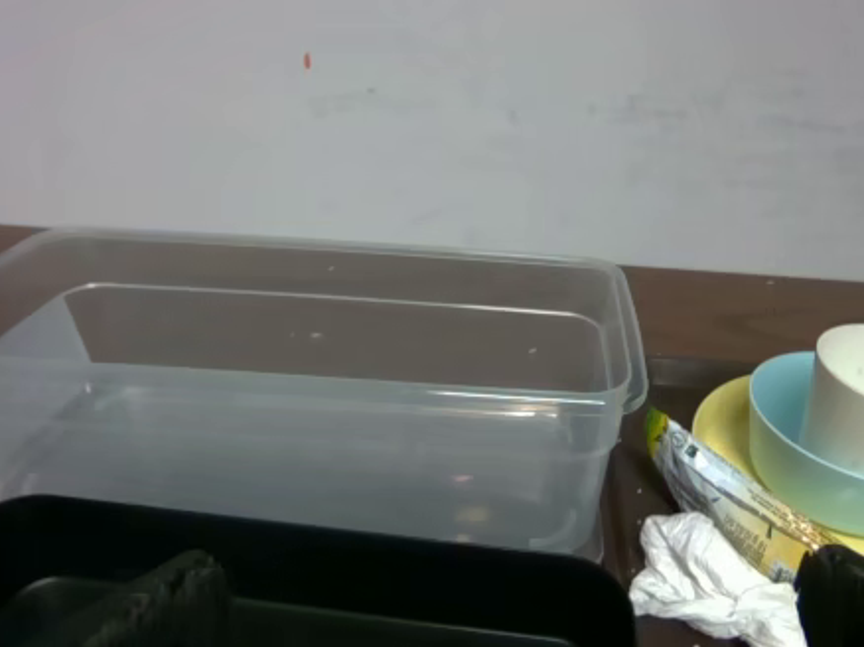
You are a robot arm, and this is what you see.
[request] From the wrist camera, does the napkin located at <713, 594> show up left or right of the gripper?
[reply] right
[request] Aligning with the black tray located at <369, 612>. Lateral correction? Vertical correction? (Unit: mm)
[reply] left 59, down 145
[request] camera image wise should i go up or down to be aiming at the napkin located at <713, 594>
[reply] down
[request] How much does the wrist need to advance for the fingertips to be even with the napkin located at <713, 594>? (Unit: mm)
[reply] 123
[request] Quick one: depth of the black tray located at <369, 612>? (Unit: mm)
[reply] 271
